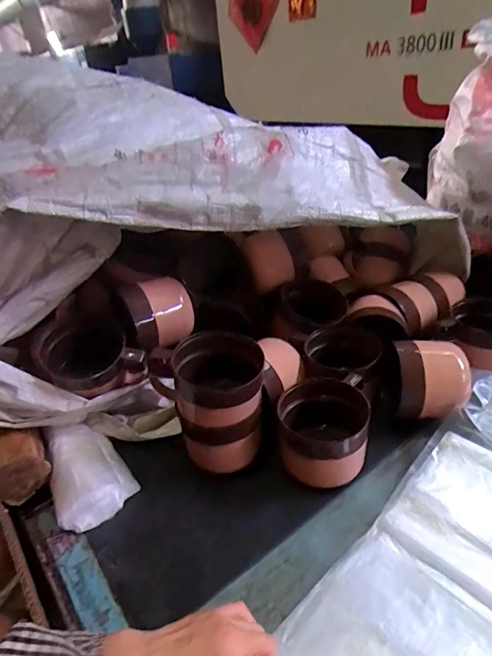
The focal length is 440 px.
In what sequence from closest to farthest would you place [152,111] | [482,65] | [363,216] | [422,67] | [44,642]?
[44,642], [363,216], [482,65], [152,111], [422,67]

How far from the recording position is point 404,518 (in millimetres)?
484

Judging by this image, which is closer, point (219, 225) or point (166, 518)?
point (166, 518)

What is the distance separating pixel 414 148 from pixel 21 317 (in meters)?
1.52

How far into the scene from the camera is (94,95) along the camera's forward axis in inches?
31.03

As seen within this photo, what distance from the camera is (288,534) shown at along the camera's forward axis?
0.49 meters

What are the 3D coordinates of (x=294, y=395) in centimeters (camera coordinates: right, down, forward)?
(6.2, 8.7, 56.3)

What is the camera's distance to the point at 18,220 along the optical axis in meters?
0.51

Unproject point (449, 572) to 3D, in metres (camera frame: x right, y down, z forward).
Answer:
(0.204, 0.245, 0.439)

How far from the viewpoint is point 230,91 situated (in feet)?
6.71

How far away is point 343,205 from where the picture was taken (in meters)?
0.61

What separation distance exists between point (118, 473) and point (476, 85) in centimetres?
80.1

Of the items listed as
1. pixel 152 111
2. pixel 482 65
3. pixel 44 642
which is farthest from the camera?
pixel 152 111

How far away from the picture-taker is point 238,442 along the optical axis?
0.53 meters

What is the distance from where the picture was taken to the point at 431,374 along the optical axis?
1.860 feet

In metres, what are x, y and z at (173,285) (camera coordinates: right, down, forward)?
(-0.106, -0.062, 0.640)

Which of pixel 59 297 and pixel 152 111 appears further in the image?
pixel 152 111

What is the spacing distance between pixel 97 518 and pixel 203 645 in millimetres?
225

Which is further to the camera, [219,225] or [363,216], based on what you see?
[363,216]

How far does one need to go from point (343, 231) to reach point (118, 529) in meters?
0.59

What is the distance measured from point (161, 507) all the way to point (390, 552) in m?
0.26

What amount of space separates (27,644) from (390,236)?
2.501 feet

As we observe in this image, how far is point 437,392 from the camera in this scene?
0.57m
